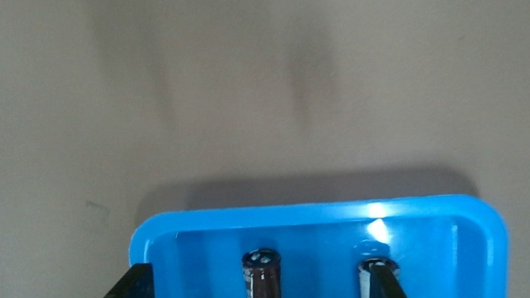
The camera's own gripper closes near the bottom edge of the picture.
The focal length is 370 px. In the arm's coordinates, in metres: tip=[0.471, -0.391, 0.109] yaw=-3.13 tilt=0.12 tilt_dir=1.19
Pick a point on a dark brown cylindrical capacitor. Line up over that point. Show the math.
Dark brown cylindrical capacitor: pixel (261, 262)
Going straight down, the gripper lands at: (275, 213)
Gap right in the image ≈ -0.011 m
Gap up in the image ≈ -0.041 m
Image right, in the arm's axes = (cos(yaw), sin(yaw)) = (cos(-3.13), sin(-3.13)) = (-1.000, -0.012)
Image up, in the arm's axes = (-sin(yaw), cos(yaw)) = (0.012, -1.000)
Move = gap right × image right + gap up × image up = -0.011 × (-1.000, -0.012) + (-0.041) × (0.012, -1.000) = (0.011, 0.041) m
Target = tip + move = (0.471, -0.391) + (0.011, 0.041) = (0.482, -0.350) m
Length of the move = √(0.011² + 0.041²) = 0.042 m
Lined up before the move (within 0.02 m)? 0.042 ≥ 0.02, so no
